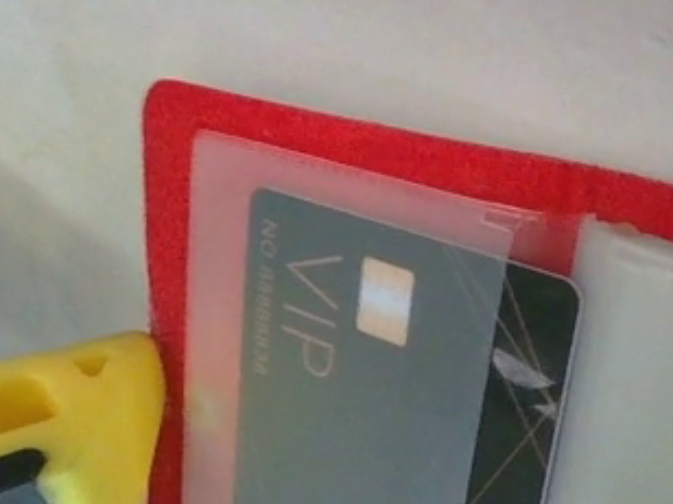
Depth of pixel (x=562, y=481) from the viewer? Answer: 11.3 cm
Calculate the distance from pixel (x=612, y=500) to pixel (x=473, y=94). Answer: 5.7 cm
Pixel (x=14, y=402) vs pixel (x=567, y=164), which is nearer the lens? Answer: pixel (x=567, y=164)
What's the z-distance of pixel (x=612, y=500) from the camera? Answer: 10.9 cm
